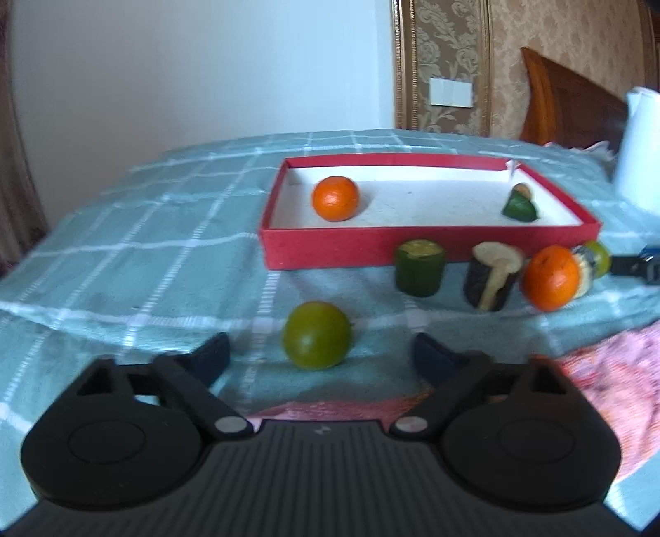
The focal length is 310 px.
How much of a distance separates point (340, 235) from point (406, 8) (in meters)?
0.875

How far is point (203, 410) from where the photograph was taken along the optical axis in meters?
0.065

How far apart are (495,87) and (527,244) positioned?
1.067m

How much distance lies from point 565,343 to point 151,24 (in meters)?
1.067

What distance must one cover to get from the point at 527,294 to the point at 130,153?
3.294 feet

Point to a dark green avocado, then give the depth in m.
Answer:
(519, 209), 0.264 m

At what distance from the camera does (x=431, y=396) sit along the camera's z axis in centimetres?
7.2

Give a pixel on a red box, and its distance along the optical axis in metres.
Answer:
(350, 250), 0.208 metres

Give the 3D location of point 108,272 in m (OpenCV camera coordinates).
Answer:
(-0.197, 0.010, 0.234)

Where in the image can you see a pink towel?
(610, 372)

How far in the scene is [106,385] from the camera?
0.075m

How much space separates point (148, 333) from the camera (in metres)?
0.171

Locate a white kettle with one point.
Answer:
(639, 149)

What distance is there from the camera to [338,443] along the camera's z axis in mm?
55

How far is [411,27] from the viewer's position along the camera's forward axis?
681 millimetres

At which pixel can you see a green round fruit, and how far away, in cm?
(316,340), 13.6 cm

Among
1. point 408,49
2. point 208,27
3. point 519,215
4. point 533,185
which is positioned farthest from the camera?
point 408,49

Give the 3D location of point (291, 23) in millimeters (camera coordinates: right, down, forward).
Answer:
(-88, -685, 692)

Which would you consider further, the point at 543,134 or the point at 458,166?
the point at 543,134

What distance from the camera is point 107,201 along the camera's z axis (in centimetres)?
39.1

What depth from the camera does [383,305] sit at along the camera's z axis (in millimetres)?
188

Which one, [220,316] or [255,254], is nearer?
[220,316]
